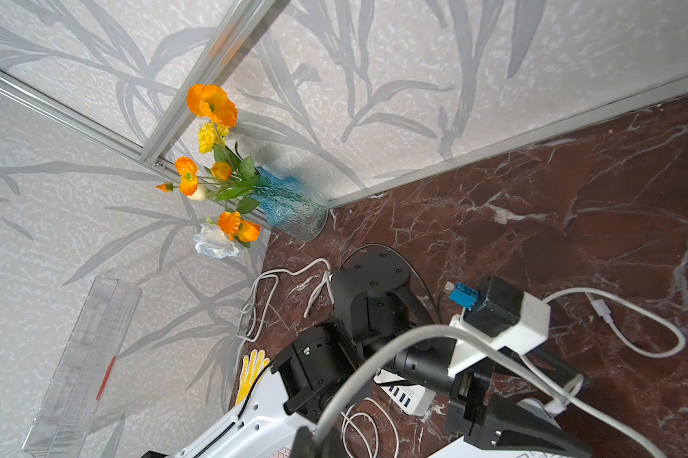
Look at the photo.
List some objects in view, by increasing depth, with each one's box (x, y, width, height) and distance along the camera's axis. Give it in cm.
1. orange flower: [187, 85, 51, 43], 43.5 cm
2. orange flower: [174, 157, 24, 39], 49.2 cm
3. orange flower: [217, 212, 24, 27], 51.3 cm
4. white flower: [193, 224, 47, 35], 52.2 cm
5. orange flower: [236, 220, 25, 22], 53.6 cm
6. orange flower: [211, 162, 21, 19], 57.5 cm
7. blue glass vase: [251, 167, 77, 76], 71.1 cm
8. white charging cable: [236, 258, 97, 84], 86.0 cm

